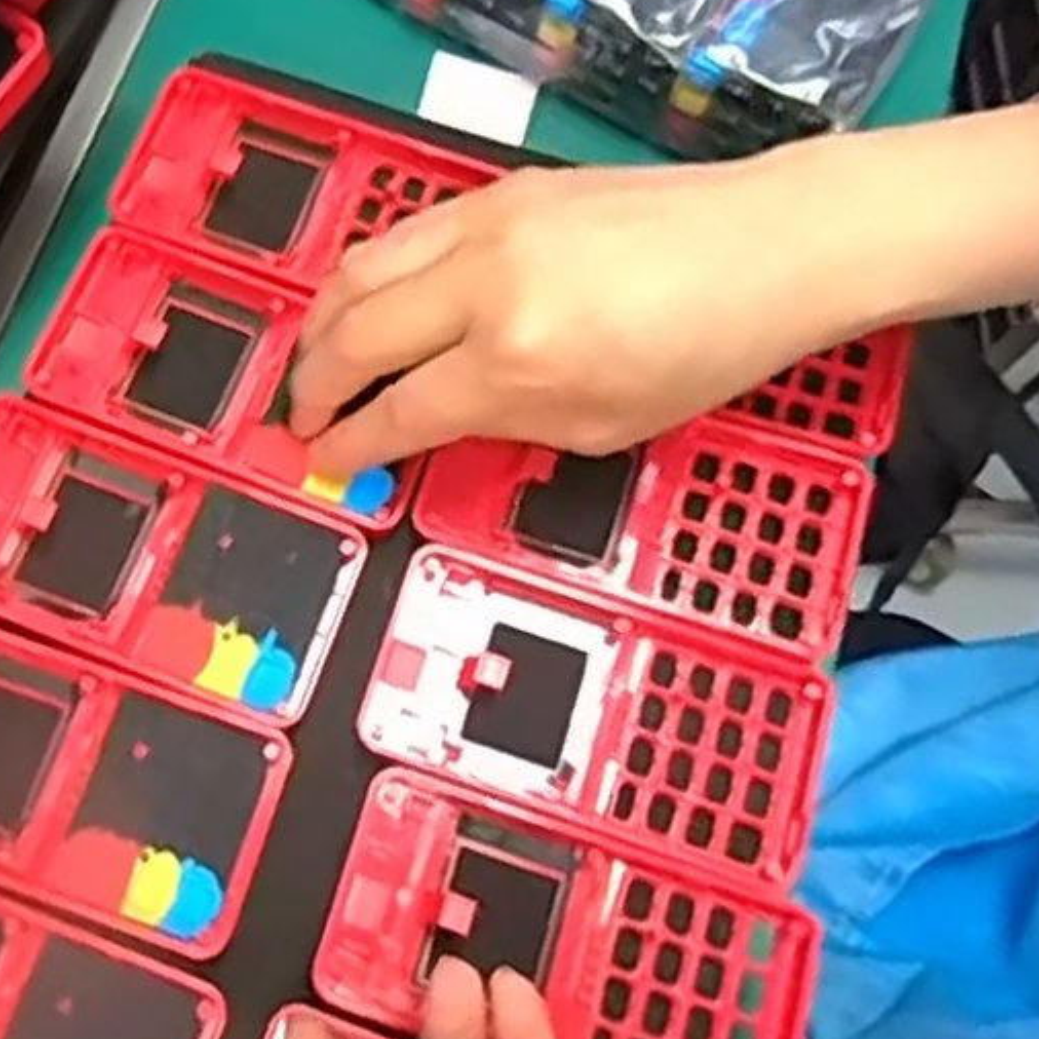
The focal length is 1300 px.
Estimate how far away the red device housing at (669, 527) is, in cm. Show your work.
Opposite edges: (414, 469), (849, 608)
True size ≈ 13.3 cm
Size in the image = sqrt((849 - 414)^2 + (608 - 469)^2) = 457 px
Distance from the camera = focal length * true size / size in the image = 1300 * 13.3 / 457 = 37.8 cm
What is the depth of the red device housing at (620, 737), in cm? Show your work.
Opposite edges: (376, 643), (816, 783)
True size ≈ 12.7 cm
Size in the image = sqrt((816 - 376)^2 + (783 - 643)^2) = 462 px
Distance from the camera = focal length * true size / size in the image = 1300 * 12.7 / 462 = 35.7 cm
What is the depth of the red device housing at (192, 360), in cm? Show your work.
Opposite edges: (38, 342), (405, 485)
True size ≈ 12.0 cm
Size in the image = sqrt((405 - 38)^2 + (485 - 342)^2) = 394 px
Distance from the camera = focal length * true size / size in the image = 1300 * 12.0 / 394 = 39.6 cm
